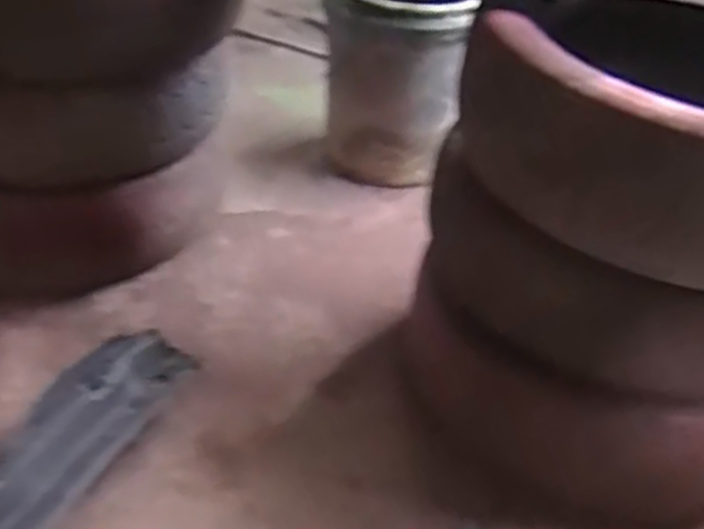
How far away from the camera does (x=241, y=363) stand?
3.858 ft

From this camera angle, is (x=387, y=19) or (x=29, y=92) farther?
(x=387, y=19)

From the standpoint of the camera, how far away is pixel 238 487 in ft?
3.313

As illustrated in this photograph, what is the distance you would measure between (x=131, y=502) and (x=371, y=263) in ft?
1.952

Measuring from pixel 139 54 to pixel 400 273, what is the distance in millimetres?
545

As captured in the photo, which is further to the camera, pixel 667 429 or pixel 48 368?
pixel 48 368

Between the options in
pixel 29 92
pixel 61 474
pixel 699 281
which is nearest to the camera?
pixel 699 281

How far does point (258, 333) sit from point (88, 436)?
0.350 m

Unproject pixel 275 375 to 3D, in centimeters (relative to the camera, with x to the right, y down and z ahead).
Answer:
(-11.1, 16.1, 115.7)

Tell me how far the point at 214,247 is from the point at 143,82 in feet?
1.058

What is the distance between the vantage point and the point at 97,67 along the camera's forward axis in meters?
1.120

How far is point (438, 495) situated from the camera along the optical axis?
0.953 metres

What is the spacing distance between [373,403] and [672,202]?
0.484 m

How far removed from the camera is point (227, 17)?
3.744ft

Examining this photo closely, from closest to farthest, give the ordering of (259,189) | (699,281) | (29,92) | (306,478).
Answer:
(699,281) → (306,478) → (29,92) → (259,189)

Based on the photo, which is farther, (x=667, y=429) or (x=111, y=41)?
(x=111, y=41)

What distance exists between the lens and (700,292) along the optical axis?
82.3cm

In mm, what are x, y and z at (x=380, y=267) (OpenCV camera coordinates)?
(50, 5, 1382)

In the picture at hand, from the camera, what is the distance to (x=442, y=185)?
43.62 inches

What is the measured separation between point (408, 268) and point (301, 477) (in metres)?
0.483

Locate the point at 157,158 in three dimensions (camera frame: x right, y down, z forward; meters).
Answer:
(-0.301, -0.165, 1.254)

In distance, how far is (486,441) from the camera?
96.6 cm

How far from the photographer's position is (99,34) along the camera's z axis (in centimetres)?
108.0
